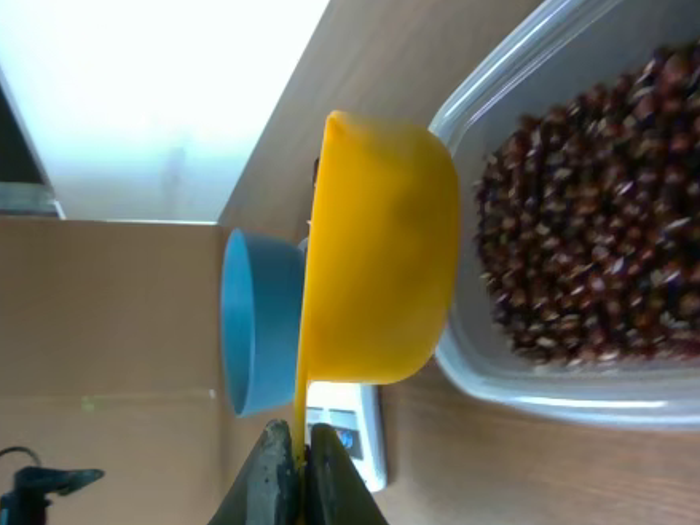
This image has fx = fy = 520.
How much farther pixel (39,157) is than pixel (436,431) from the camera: 528 mm.
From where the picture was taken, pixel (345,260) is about 103 mm away.
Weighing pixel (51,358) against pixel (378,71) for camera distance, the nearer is pixel (378,71).
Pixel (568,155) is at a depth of 188 mm.
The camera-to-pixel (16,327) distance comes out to 1073 mm.
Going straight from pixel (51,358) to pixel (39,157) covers 465 mm.
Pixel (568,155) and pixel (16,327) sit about 1212 mm from each other.
